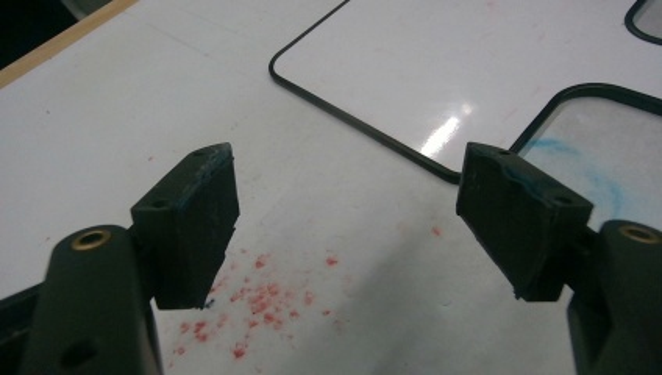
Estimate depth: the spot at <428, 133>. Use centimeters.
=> Roughly 16.6 centimeters from the viewpoint.
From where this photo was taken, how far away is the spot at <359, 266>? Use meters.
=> 0.141 meters.
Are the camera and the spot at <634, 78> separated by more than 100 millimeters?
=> yep
